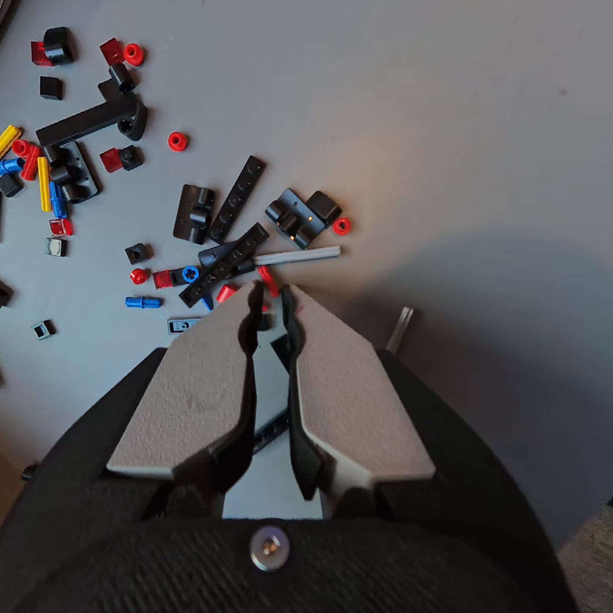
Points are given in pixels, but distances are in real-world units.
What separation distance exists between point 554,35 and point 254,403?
7.25 inches

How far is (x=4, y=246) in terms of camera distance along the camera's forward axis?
145 millimetres

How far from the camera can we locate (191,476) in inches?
2.42

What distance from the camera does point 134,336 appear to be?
15.4 cm

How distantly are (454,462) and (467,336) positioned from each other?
0.105m

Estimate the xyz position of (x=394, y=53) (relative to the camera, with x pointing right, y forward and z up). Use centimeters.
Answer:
(3.5, 14.4, 10.4)

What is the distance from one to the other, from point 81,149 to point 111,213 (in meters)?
0.030

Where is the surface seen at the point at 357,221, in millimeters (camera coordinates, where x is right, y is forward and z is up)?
(21, 153, 38)

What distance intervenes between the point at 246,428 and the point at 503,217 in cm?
14.5

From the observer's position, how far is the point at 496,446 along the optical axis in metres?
0.170

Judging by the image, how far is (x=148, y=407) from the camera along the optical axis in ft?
0.239

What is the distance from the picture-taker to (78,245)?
0.483 feet

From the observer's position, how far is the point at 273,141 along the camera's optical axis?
14.6 centimetres

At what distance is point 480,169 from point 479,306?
59 mm

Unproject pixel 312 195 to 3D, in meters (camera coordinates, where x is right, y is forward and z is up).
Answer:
(0.002, 0.149, 0.049)

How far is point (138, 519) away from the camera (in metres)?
0.053

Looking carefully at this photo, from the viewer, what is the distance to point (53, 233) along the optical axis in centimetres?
14.4

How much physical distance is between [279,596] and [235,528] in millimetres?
11
